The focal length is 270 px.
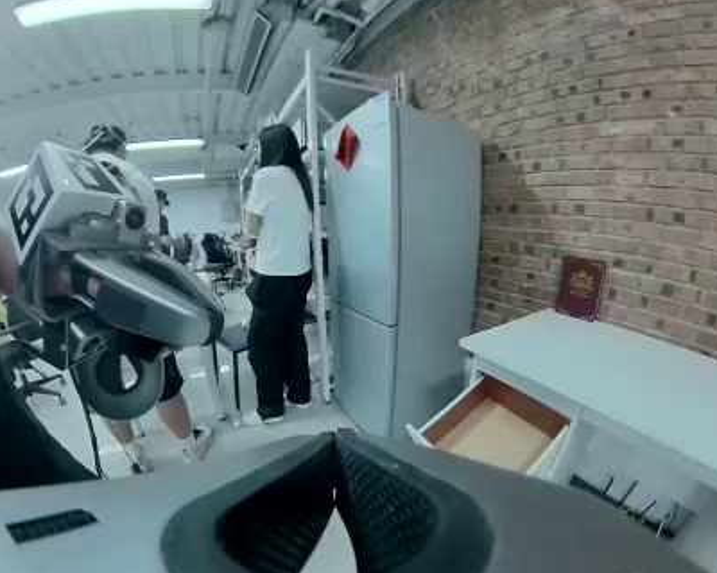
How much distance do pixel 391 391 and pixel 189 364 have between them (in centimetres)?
174.6

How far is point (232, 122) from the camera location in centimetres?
371.8

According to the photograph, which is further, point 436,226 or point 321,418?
point 321,418

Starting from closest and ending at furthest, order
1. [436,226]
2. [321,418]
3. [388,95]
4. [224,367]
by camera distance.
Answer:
[388,95] < [436,226] < [321,418] < [224,367]

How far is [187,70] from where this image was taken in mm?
2226

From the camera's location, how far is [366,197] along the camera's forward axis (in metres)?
1.038

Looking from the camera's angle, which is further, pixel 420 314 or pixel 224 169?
pixel 224 169

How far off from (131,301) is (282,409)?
1.466m

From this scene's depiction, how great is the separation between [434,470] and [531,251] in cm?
126.4

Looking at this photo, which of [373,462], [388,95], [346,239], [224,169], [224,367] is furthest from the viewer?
[224,169]

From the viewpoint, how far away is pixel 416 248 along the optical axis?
1032 mm

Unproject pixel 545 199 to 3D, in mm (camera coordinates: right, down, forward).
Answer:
(780, -364, 992)

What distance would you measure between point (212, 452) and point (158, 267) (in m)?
1.376

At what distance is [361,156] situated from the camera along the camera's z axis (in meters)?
1.024

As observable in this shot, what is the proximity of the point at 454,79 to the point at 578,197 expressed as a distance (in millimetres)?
920

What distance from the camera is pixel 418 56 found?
1412 millimetres

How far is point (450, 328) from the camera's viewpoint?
1.245 metres

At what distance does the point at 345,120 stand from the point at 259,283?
843 millimetres

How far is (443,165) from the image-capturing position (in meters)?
1.038

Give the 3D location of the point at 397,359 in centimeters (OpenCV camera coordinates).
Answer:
(16.1, 29.8, 108.6)

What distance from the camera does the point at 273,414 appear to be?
1356mm

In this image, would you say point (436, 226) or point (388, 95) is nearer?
point (388, 95)

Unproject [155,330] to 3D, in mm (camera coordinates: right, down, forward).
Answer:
(-127, 27, 141)
